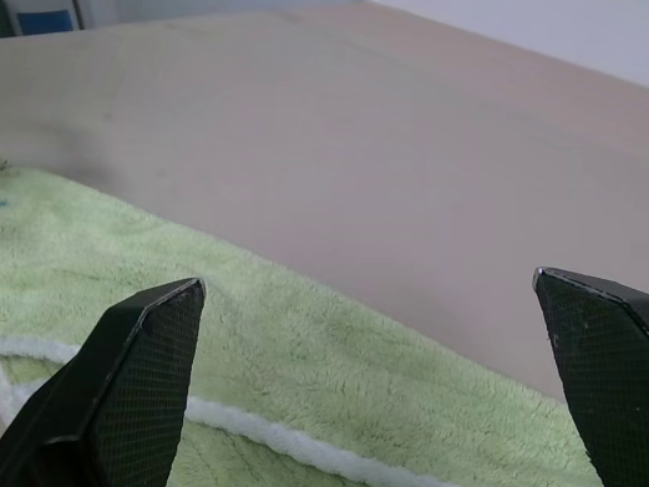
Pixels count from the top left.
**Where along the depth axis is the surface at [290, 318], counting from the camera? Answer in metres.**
0.235 m

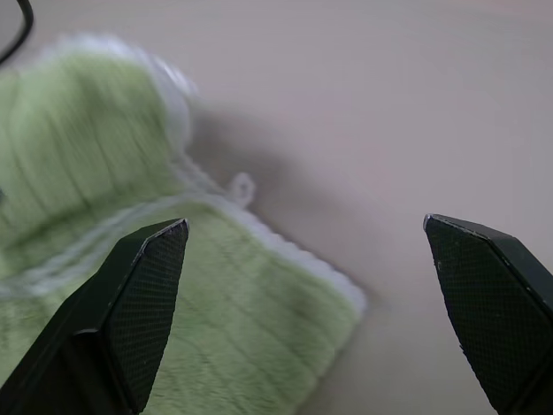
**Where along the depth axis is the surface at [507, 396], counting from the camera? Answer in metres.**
0.066 m

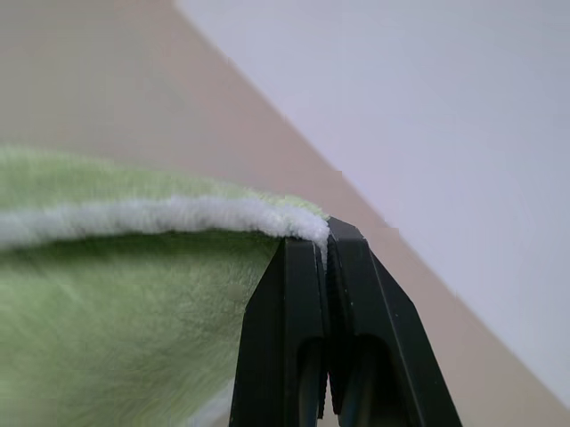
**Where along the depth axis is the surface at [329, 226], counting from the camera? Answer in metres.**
0.083 m

